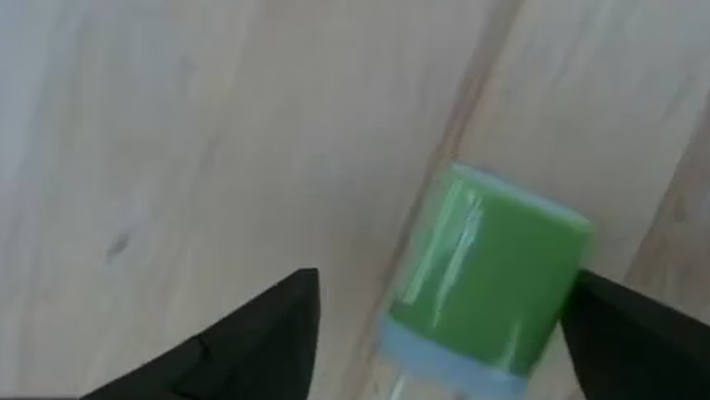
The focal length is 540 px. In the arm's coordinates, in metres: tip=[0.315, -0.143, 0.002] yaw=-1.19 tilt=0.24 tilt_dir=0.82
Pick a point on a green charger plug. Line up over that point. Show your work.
Green charger plug: pixel (487, 295)
Where the gripper would land: (436, 285)
Offset right in the image ≈ 0.009 m
Offset up in the image ≈ 0.005 m
Image right, in the arm's axes = (cos(yaw), sin(yaw)) = (cos(-1.19), sin(-1.19)) = (0.372, -0.928)
Image up, in the arm's axes = (-sin(yaw), cos(yaw)) = (0.928, 0.372)
Move = offset right × image right + offset up × image up = 0.009 × (0.372, -0.928) + 0.005 × (0.928, 0.372) = (0.008, -0.006) m
Target = tip + move = (0.315, -0.143) + (0.008, -0.006) = (0.323, -0.149) m
Length of the move = √(0.008² + (-0.006)²) = 0.010 m
Lined up before the move (within 0.02 m)? 0.010 < 0.02, so yes
